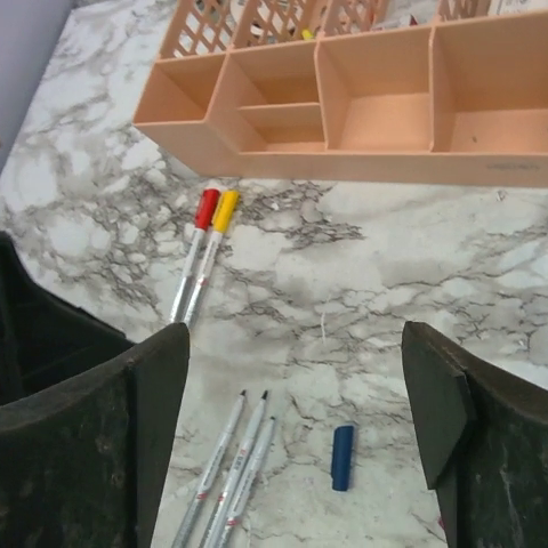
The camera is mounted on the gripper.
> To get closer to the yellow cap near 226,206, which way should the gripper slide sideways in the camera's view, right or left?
Left.
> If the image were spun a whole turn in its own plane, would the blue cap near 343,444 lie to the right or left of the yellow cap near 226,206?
Right.
